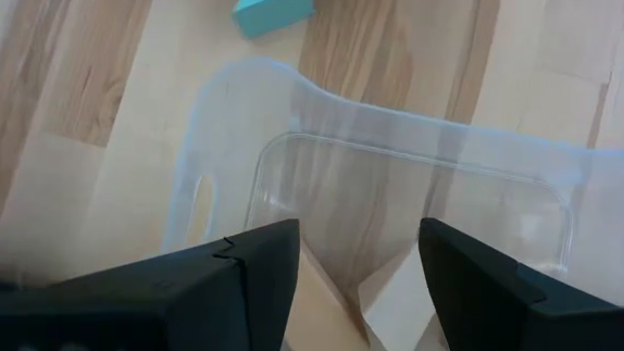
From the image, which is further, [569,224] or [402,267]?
[569,224]

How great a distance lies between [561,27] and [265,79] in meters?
0.175

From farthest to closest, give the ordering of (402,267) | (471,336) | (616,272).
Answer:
(616,272) > (402,267) > (471,336)

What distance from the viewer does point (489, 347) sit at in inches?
2.63

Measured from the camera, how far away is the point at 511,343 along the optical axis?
60 millimetres

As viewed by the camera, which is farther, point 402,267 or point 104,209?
point 104,209

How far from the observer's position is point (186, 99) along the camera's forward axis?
198 millimetres

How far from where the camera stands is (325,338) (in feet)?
0.537

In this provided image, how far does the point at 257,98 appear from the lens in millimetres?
198

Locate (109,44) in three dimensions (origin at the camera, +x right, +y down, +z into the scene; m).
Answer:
(-0.113, -0.074, 0.201)

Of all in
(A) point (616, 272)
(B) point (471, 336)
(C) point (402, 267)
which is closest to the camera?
(B) point (471, 336)

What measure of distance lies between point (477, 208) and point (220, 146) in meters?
0.148

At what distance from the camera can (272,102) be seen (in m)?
0.198

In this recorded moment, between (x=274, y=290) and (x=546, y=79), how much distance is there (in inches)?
8.01

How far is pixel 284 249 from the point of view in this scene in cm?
8.8

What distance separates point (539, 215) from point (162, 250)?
210 mm

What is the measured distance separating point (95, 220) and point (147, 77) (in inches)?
3.27

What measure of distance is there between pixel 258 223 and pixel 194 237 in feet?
0.116

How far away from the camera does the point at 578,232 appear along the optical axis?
0.628ft

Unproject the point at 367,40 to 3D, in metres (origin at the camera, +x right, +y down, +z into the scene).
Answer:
(0.032, -0.077, 0.199)

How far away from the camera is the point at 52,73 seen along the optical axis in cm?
20.0

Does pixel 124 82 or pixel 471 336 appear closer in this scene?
pixel 471 336

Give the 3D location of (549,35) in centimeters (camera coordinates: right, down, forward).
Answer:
(13.9, -8.2, 19.8)
